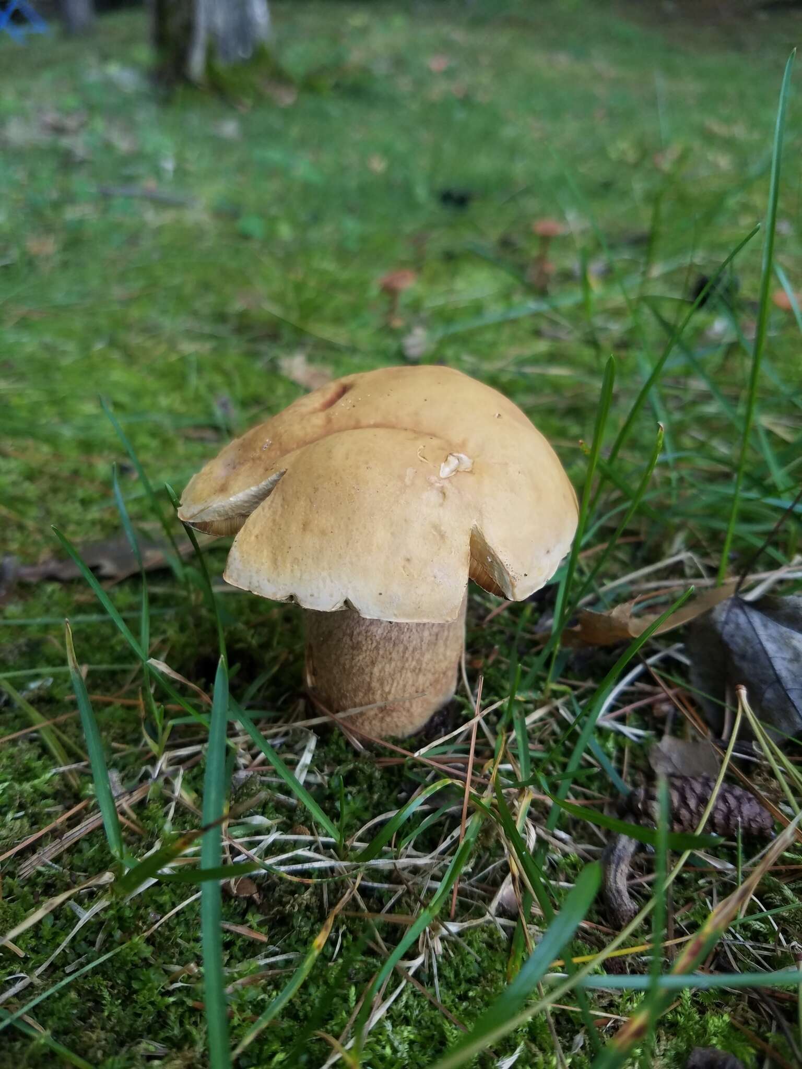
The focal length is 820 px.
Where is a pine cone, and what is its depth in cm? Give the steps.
Position in the image: (695, 803)
Edge pixels: (627, 797), (773, 818)
Size in the image = √((773 - 627)² + (818 - 797)²) = 148 px
Physical size ≈ 3.7 cm
Distance = focal length × physical size / size in the image = 820 × 3.7 / 148 = 20.5 cm
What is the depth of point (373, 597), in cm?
17.4
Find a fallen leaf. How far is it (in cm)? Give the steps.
Position in the image: (637, 625)
Edge pixels: (563, 637), (731, 592)
Size in the image = √((731 - 563)² + (637 - 592)²) = 174 px
Physical size ≈ 5.1 cm
Distance = focal length × physical size / size in the image = 820 × 5.1 / 174 = 24.0 cm
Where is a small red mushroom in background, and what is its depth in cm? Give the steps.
Position in the image: (542, 253)
Edge pixels: (538, 290), (549, 219)
Size in the image = √((549 - 538)² + (290 - 219)²) = 72 px
Physical size ≈ 4.2 cm
Distance = focal length × physical size / size in the image = 820 × 4.2 / 72 = 47.8 cm
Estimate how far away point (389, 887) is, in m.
0.193
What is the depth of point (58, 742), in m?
0.220
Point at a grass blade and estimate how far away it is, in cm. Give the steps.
Position in the image: (761, 309)
Edge pixels: (722, 578), (794, 48)
Size in the image = √((794 - 722)² + (578 - 48)²) = 535 px
Physical size ≈ 13.9 cm
Distance = focal length × physical size / size in the image = 820 × 13.9 / 535 = 21.3 cm
